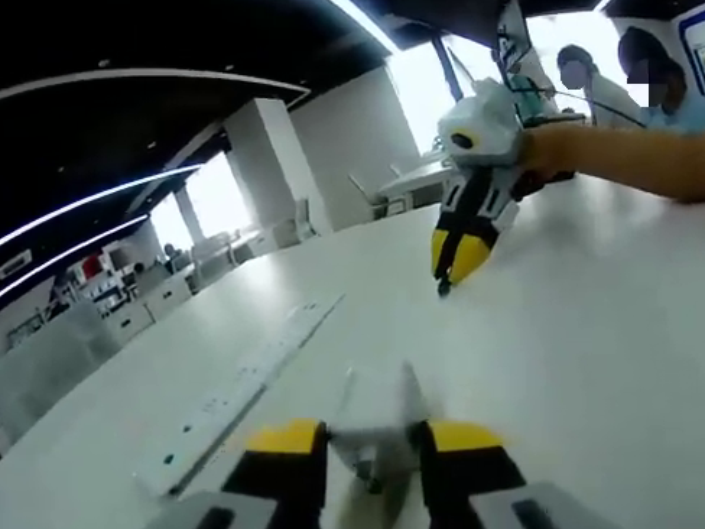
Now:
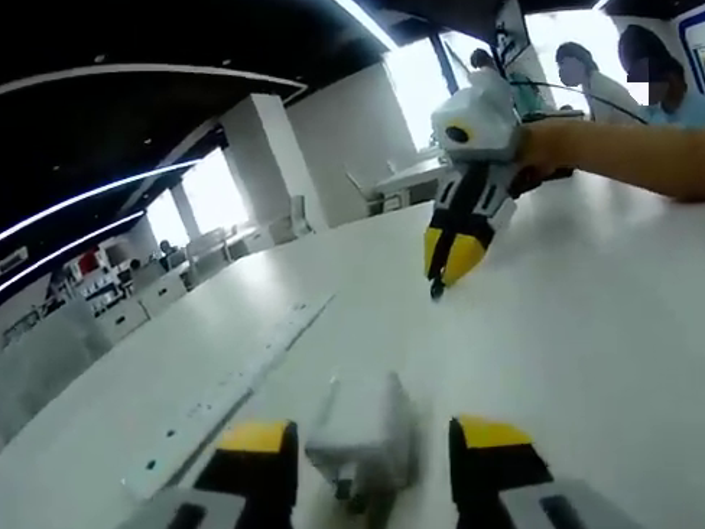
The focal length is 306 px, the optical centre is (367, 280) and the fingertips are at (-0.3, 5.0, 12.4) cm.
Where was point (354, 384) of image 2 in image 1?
[369, 376]
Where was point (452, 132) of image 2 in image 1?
[457, 138]
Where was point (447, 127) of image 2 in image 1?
[452, 134]
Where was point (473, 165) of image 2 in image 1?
[477, 170]
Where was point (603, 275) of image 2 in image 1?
[601, 273]
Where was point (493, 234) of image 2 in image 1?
[497, 236]
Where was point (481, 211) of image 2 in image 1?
[486, 214]
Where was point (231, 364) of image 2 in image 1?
[244, 362]
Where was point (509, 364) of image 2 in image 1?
[511, 356]
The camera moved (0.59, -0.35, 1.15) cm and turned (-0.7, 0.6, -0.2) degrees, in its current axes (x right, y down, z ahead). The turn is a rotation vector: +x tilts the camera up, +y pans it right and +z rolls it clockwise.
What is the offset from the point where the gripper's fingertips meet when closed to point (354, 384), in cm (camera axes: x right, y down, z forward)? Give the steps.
In image 1: (369, 376)
Lens distortion: too large to triangulate
Estimated depth: about 12.7 cm
Right of the camera: about -0.6 cm
Down from the camera: about 4.5 cm
From the fingertips = (right, down, depth) - fingertips = (-0.6, 4.5, 12.7) - (-0.3, 5.0, 12.4) = (-0.3, -0.5, 0.3) cm
If I closed now, would that point be between the fingertips? yes
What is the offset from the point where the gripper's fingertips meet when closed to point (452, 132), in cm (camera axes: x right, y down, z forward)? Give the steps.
In image 1: (457, 138)
Lens distortion: too large to triangulate
Estimated depth: about 24.3 cm
Right of the camera: about 7.7 cm
Down from the camera: about -13.3 cm
From the fingertips = (right, down, depth) - fingertips = (7.7, -13.3, 24.3) - (-0.3, 5.0, 12.4) = (8.0, -18.3, 11.9) cm
If I closed now, would that point be between the fingertips? no
